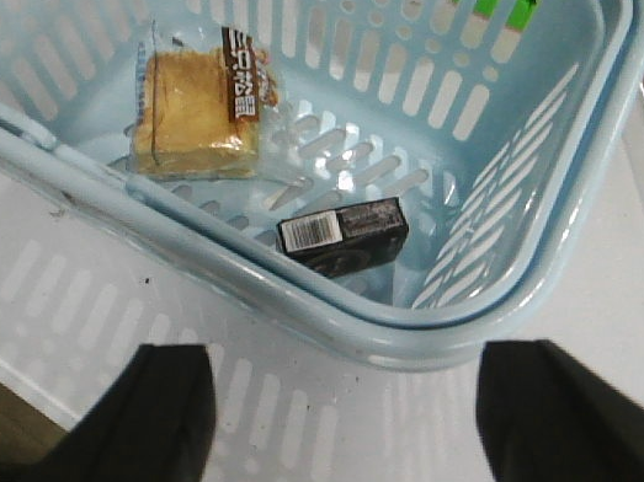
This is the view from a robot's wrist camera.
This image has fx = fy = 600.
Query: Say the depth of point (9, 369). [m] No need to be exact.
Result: 0.36
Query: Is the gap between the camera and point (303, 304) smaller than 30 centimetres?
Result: Yes.
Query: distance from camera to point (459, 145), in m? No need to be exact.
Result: 0.41
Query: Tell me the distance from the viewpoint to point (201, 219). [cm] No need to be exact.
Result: 20
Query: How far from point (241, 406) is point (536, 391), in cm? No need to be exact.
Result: 28
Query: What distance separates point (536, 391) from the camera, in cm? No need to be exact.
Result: 10
